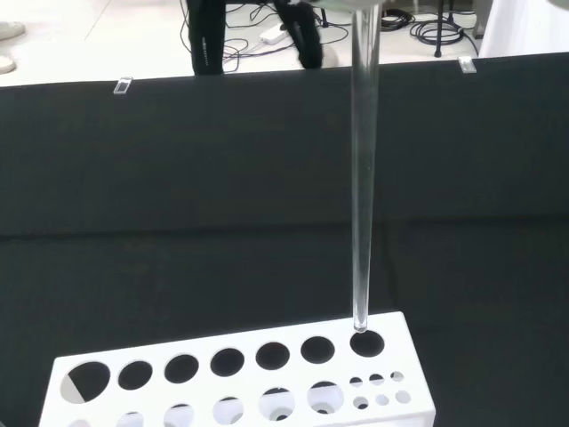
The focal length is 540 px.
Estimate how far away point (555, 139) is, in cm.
65.2
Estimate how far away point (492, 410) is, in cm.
40.1
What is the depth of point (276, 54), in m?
2.653
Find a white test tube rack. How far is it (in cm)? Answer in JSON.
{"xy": [230, 382], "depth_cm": 33.8}
